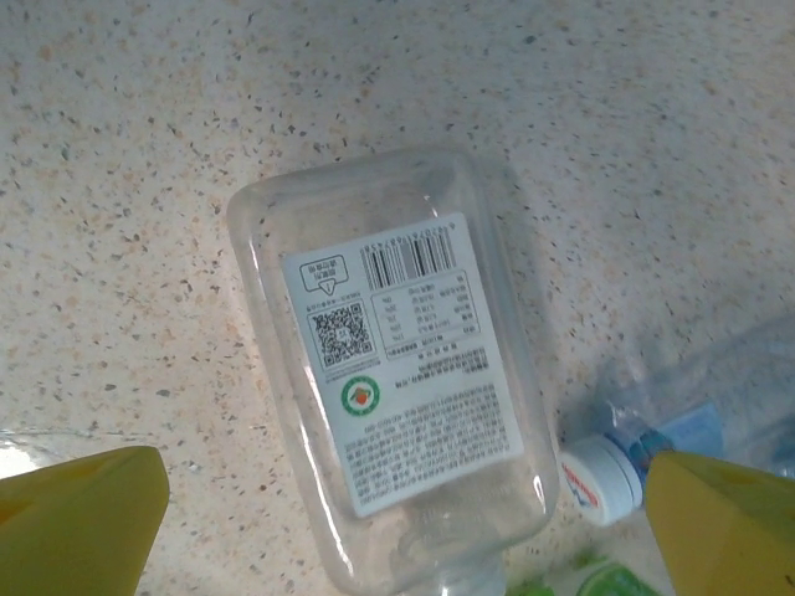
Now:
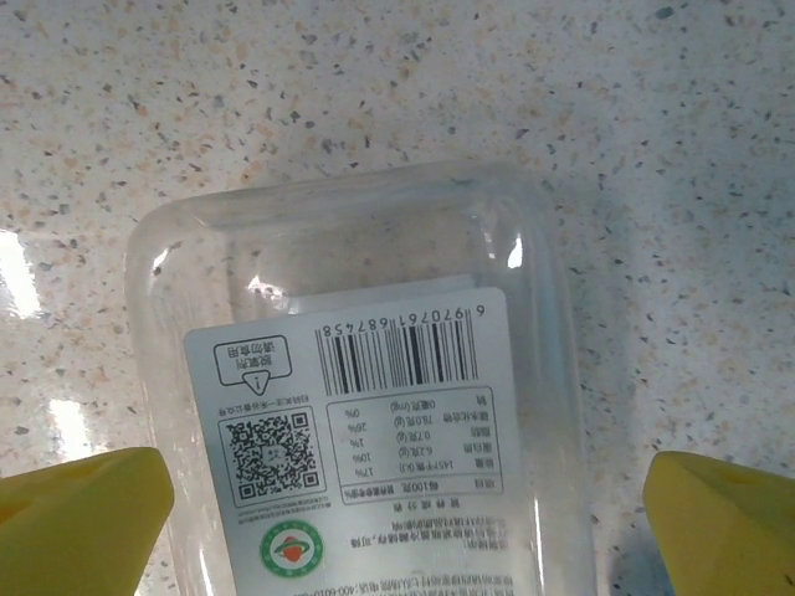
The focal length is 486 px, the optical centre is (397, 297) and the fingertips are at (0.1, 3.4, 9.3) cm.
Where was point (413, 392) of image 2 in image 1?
[420, 281]
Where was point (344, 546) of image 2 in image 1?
[392, 388]
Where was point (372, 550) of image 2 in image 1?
[408, 388]
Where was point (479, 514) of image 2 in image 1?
[468, 349]
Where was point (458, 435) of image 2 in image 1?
[450, 302]
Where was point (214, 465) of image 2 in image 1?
[307, 345]
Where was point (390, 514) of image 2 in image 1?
[417, 361]
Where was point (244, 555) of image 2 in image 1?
[332, 404]
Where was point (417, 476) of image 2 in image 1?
[429, 333]
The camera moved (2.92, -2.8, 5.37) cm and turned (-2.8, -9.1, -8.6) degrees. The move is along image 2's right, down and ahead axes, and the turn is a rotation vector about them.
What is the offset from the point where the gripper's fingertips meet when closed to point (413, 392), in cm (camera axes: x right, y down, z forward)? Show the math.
Same point in image 1: (420, 281)
Lens distortion: small
Corrected for the turn = (420, 281) rotated by (2.8, 9.1, 8.6) degrees = (503, 266)
Shift in y = 266 - 392 = -126 px
Pixels from centre = 266 - 297 = -31 px
Depth = (focal length * move down - pixels from centre * move ahead) / shift = (486 * (-2.8) - (-31) * 5.37) / (-126) = (-1360.8 - (-166.47)) / (-126) = -1194.33 / (-126) = 9.5 cm
Right of the camera = (x - centre x) * depth / focal length = (413 - 397) * 9.5 / 486 = 0.3 cm
Down from the camera = (y - centre y) * depth / focal length = (392 - 297) * 9.5 / 486 = 1.9 cm
From the fingertips = (right, down, depth) - fingertips = (0.3, 1.9, 9.5) - (0.1, 3.4, 9.3) = (0.2, -1.5, 0.2) cm
Would closing now pinch that exact spot? maybe
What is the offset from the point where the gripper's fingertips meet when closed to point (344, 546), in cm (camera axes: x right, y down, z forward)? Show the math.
Same point in image 1: (392, 388)
Lens distortion: small
Corrected for the turn = (392, 388) rotated by (2.8, 9.1, 8.6) degrees = (457, 368)
Shift in y = 368 - 546 = -178 px
Pixels from centre = 368 - 297 = 71 px
Depth = (focal length * move down - pixels from centre * move ahead) / shift = (486 * (-2.8) - 71 * 5.37) / (-178) = (-1360.8 - 381.27) / (-178) = -1742.07 / (-178) = 9.8 cm
Right of the camera = (x - centre x) * depth / focal length = (344 - 397) * 9.8 / 486 = -1.1 cm
Down from the camera = (y - centre y) * depth / focal length = (546 - 297) * 9.8 / 486 = 5.0 cm
From the fingertips = (right, down, depth) - fingertips = (-1.1, 5.0, 9.8) - (0.1, 3.4, 9.3) = (-1.2, 1.6, 0.5) cm
Would closing now pinch that exact spot? maybe
